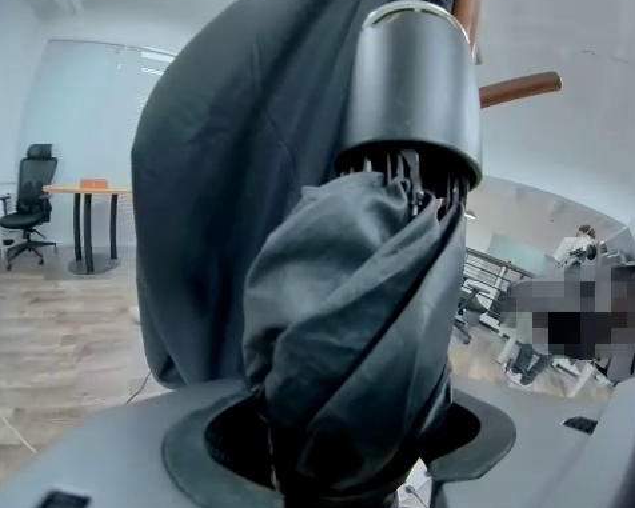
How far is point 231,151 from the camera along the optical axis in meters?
0.115

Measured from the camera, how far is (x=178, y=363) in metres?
0.160

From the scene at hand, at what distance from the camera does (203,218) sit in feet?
0.407

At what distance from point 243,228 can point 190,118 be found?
0.076 metres

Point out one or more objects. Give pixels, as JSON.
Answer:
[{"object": "folded umbrella", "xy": [359, 296]}]

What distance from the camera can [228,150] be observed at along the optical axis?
0.114 metres

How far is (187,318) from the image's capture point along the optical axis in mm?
146

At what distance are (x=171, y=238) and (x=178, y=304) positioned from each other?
5.5 cm

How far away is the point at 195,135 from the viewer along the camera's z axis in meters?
0.102

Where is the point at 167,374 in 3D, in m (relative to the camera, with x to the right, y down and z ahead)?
(-0.190, 0.141, 0.196)

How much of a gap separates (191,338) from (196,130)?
15.7 centimetres

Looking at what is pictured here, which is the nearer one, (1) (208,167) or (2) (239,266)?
(1) (208,167)

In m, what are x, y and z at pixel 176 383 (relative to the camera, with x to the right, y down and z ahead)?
(-0.180, 0.154, 0.197)

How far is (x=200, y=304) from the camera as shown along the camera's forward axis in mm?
147

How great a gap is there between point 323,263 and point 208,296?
4.62 inches

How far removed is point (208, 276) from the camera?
0.142 meters
